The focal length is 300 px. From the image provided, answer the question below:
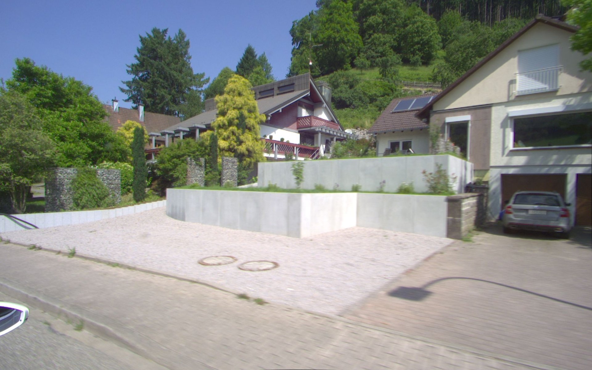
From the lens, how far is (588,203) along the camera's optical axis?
12634mm

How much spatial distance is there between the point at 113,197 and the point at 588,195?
67.1ft

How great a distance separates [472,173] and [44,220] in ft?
58.1

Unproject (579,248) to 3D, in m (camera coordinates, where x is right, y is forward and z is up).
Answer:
(7.57, 8.08, -1.48)

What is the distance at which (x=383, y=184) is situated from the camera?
11.9 meters

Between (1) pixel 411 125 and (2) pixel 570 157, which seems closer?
(2) pixel 570 157

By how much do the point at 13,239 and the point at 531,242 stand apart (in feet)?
48.4

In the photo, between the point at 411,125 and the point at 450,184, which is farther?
the point at 411,125

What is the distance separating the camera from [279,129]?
83.3 feet

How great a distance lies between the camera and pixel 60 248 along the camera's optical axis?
7205mm

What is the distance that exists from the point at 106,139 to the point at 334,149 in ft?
53.8

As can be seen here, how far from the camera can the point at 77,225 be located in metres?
10.8

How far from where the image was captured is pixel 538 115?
1333cm

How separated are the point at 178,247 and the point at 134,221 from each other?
5.19m

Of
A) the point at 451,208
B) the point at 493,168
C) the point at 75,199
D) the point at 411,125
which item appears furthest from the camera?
the point at 411,125

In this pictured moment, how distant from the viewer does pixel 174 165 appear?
1496 cm

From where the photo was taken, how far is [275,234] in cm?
875

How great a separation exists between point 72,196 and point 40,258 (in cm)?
746

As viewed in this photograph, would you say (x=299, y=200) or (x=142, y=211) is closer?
(x=299, y=200)

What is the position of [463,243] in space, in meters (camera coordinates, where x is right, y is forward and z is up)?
(4.70, 8.50, -1.42)

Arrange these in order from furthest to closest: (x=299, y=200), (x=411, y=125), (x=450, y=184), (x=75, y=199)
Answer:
(x=411, y=125)
(x=75, y=199)
(x=450, y=184)
(x=299, y=200)

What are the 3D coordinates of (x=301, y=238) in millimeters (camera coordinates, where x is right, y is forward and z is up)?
(134, 8213, -1237)

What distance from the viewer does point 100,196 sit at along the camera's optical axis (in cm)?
1291
